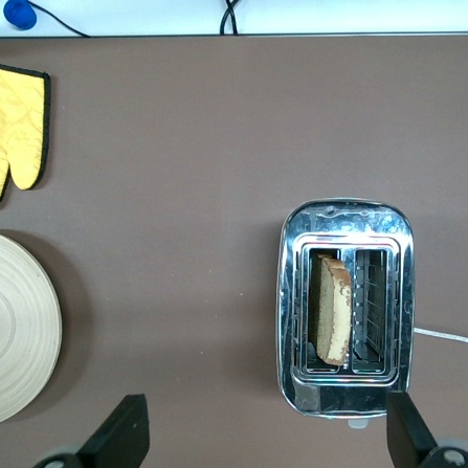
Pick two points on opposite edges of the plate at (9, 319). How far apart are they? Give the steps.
Actual span ≈ 26.6 cm
Opposite edges: (9, 239), (9, 417)
Span in pixels = 417 − 239 = 178 px
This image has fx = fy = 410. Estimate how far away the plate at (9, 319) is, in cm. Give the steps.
Distance = focal length × actual span ÷ span in pixels = 410 × 26.6 ÷ 178 = 61.3 cm
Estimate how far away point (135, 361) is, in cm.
63.3
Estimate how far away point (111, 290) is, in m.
0.633
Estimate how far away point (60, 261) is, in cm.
63.2
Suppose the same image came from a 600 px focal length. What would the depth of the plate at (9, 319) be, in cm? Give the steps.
Distance = focal length × actual span ÷ span in pixels = 600 × 26.6 ÷ 178 = 89.7 cm
